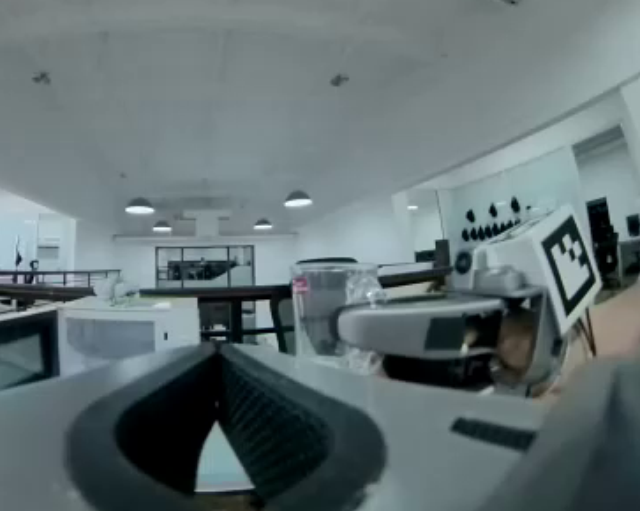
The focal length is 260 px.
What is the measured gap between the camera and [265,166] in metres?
5.636

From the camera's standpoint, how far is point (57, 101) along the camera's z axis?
6.634 feet

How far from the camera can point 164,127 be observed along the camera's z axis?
3.499 meters

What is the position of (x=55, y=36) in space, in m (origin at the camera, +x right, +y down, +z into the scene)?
(-2.489, -2.237, 1.199)

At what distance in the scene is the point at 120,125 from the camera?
10.082ft

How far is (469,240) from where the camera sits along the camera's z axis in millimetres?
5783

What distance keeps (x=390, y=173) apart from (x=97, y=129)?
516.7cm

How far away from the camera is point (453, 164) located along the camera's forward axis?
3753 mm

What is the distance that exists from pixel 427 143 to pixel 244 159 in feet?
11.360

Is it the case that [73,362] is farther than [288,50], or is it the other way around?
[288,50]

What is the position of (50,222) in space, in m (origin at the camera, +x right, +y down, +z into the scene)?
(-5.865, -0.524, 3.859)

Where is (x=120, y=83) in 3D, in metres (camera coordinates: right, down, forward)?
(-2.428, -2.233, 2.295)

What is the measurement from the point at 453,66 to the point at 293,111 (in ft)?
7.926

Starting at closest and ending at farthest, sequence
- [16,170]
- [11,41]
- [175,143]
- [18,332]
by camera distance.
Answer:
1. [18,332]
2. [11,41]
3. [16,170]
4. [175,143]

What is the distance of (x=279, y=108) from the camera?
3766 millimetres

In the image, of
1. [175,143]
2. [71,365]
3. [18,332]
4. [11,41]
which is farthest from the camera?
[175,143]

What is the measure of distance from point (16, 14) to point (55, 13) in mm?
428

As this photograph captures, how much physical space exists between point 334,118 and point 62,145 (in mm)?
4773

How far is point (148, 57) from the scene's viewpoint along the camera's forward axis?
2.109 metres

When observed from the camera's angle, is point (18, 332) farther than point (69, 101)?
No

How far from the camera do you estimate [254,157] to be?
5.166 m

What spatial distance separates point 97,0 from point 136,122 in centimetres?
221.7

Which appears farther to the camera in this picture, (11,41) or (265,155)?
(265,155)
